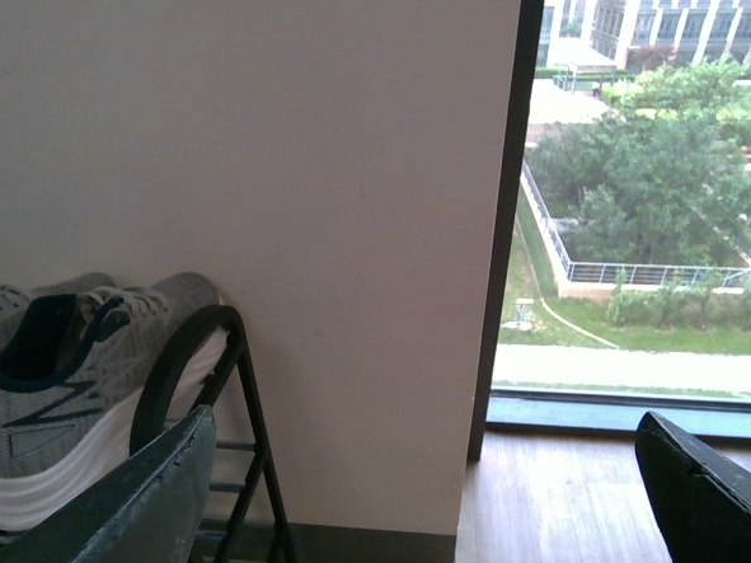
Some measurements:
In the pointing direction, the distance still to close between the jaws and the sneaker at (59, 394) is 17 centimetres.
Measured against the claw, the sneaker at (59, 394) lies left.
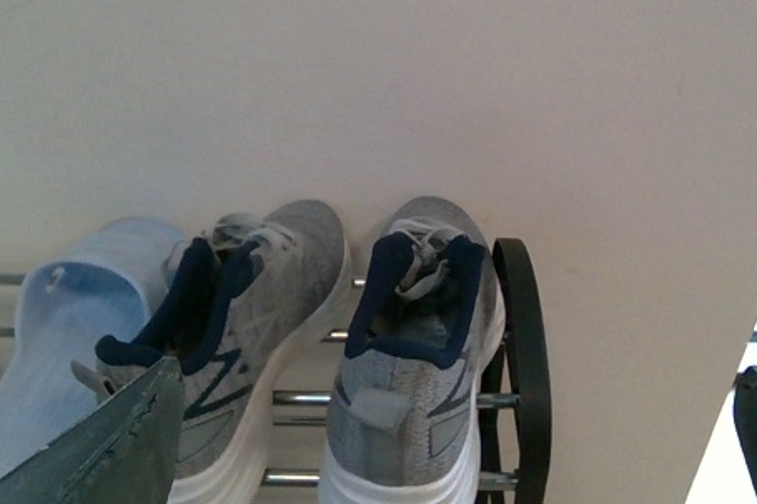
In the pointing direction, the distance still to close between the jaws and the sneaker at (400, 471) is 14 centimetres.
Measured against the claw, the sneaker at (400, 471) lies left.
